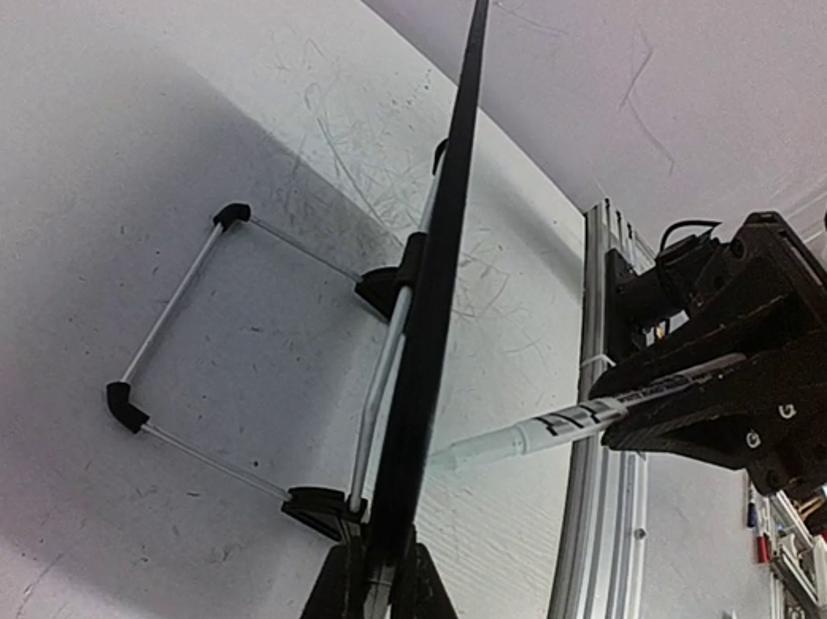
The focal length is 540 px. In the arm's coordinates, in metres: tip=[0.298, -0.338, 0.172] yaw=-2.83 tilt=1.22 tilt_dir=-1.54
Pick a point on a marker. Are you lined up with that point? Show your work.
Marker: pixel (564, 427)
Going straight down, the gripper lands at: (159, 596)
Error right in the picture ≈ 0.067 m
Error up in the picture ≈ 0.044 m
Picture right, in the arm's axes = (cos(yaw), sin(yaw)) = (cos(-2.83), sin(-2.83)) = (-0.952, -0.307)
Picture up, in the arm's axes = (-sin(yaw), cos(yaw)) = (0.307, -0.952)
Move = error right · picture right + error up · picture up = 0.067 · (-0.952, -0.307) + 0.044 · (0.307, -0.952) = (-0.050, -0.062) m
Target = tip + move = (0.298, -0.338) + (-0.050, -0.062) = (0.248, -0.400) m
Length of the move = √((-0.050)² + (-0.062)²) = 0.080 m
Lined up (within 0.02 m)? 0.080 ≥ 0.02, so no
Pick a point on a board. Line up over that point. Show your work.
Board: pixel (448, 218)
Going straight down, the gripper lands at: (159, 596)
Error right in the picture ≈ -0.012 m (measured parallel to the ground, though from here the point appears right of the landing spot)
Error up in the picture ≈ 0.054 m
Picture right, in the arm's axes = (cos(yaw), sin(yaw)) = (cos(-2.83), sin(-2.83)) = (-0.952, -0.307)
Picture up, in the arm's axes = (-sin(yaw), cos(yaw)) = (0.307, -0.952)
Move = error right · picture right + error up · picture up = -0.012 · (-0.952, -0.307) + 0.054 · (0.307, -0.952) = (0.028, -0.048) m
Target = tip + move = (0.298, -0.338) + (0.028, -0.048) = (0.326, -0.386) m
Length of the move = √(0.028² + (-0.048)²) = 0.056 m
Lined up before moving (within 0.02 m)? 0.056 ≥ 0.02, so no
